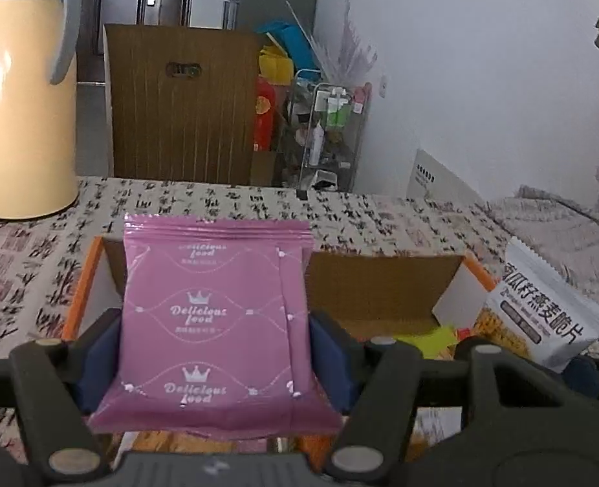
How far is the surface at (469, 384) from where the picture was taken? around 9.1 cm
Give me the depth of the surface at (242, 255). around 15.8 cm
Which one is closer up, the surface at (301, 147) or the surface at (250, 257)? the surface at (250, 257)
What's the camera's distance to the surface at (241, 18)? around 279.7 cm
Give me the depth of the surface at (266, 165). around 197.7 cm
